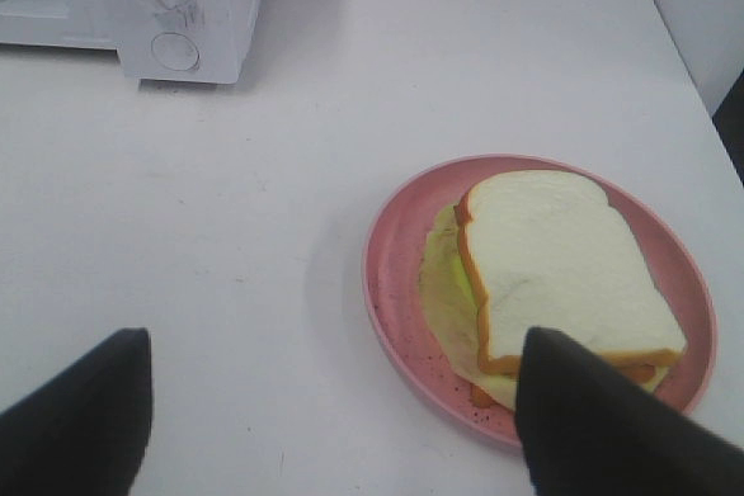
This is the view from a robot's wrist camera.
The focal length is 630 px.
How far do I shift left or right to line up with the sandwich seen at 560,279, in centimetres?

13.0cm right

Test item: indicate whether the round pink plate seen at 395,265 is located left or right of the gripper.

right

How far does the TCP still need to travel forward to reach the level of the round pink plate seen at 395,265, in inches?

approximately 10.8in

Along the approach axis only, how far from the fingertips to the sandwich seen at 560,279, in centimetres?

approximately 21.6cm

